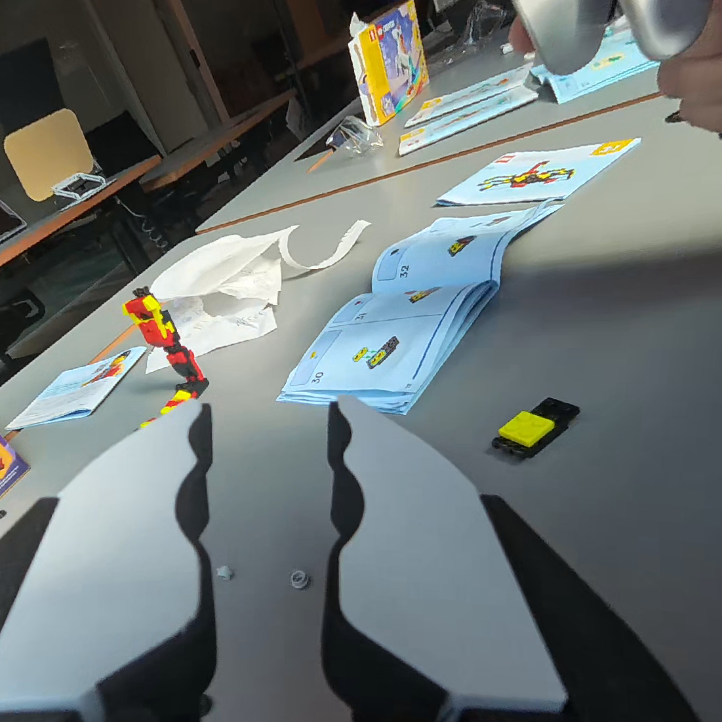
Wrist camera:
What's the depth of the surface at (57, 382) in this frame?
Approx. 54.5 centimeters.
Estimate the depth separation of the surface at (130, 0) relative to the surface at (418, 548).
Approx. 503.5 centimeters.
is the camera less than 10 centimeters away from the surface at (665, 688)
Yes.
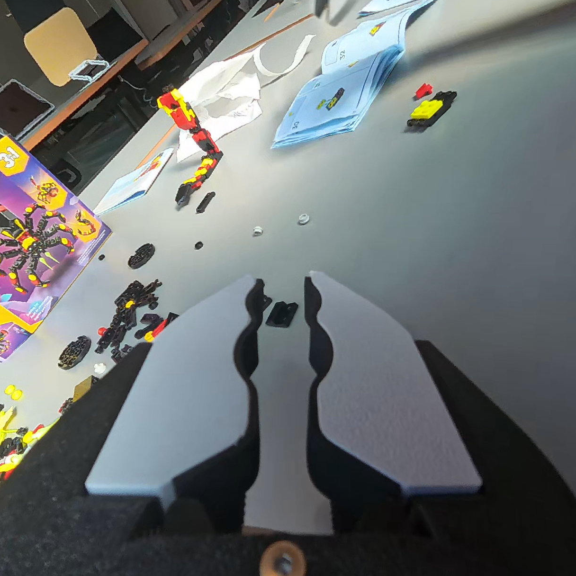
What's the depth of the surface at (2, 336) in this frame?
Approx. 38.2 centimeters.
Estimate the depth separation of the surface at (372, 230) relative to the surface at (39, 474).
Approx. 18.0 centimeters.
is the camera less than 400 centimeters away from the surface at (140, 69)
Yes.
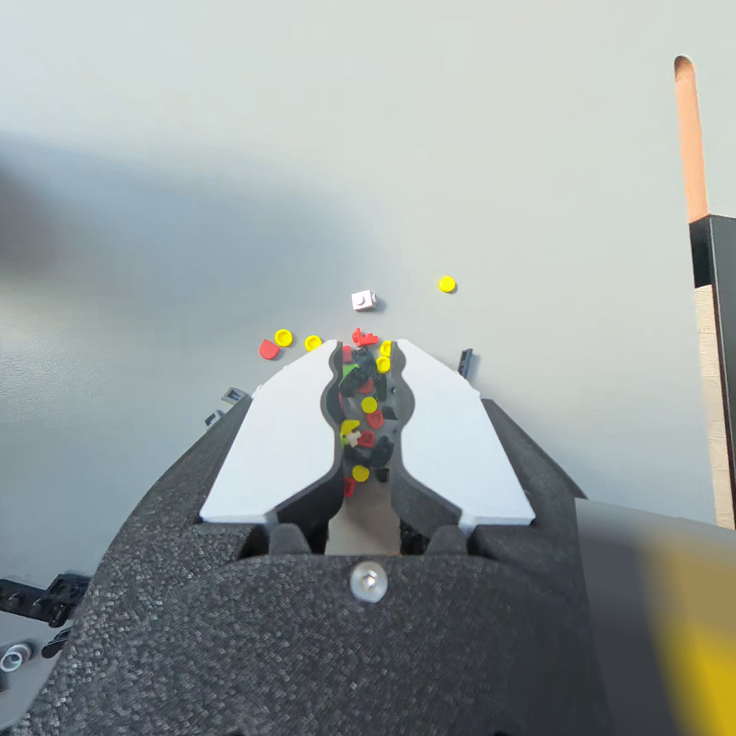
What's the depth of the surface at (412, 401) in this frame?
Approx. 9.4 centimeters.
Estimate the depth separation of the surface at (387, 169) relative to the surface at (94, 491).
Approx. 4.0 centimeters.
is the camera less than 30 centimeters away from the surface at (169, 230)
Yes.
